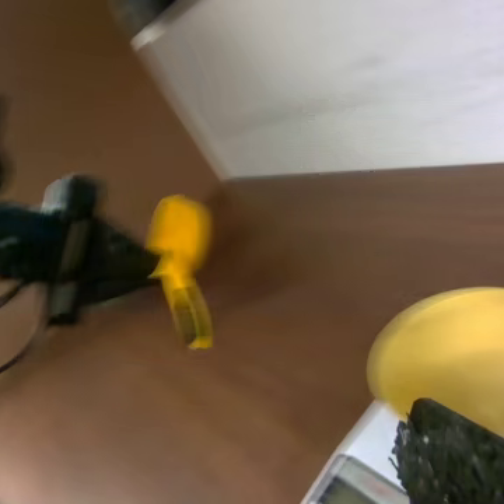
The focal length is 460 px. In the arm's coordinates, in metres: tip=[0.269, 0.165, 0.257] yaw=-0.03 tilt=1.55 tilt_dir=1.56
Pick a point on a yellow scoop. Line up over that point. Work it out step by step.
Yellow scoop: at (178, 237)
Spot straight below the gripper: below the image
Offset right in the image ≈ -0.046 m
Offset up in the image ≈ 0.241 m
Image right, in the arm's axes = (cos(yaw), sin(yaw)) = (cos(-0.03), sin(-0.03)) = (1.000, -0.030)
Image up, in the arm's axes = (-sin(yaw), cos(yaw)) = (0.030, 1.000)
Move = offset right × image right + offset up × image up = -0.046 × (1.000, -0.030) + 0.241 × (0.030, 1.000) = (-0.039, 0.242) m
Goal = tip + move = (0.269, 0.165) + (-0.039, 0.242) = (0.230, 0.407) m
Length of the move = √((-0.039)² + 0.242²) = 0.245 m
Already lined up (within 0.02 m)? 0.245 ≥ 0.02, so no
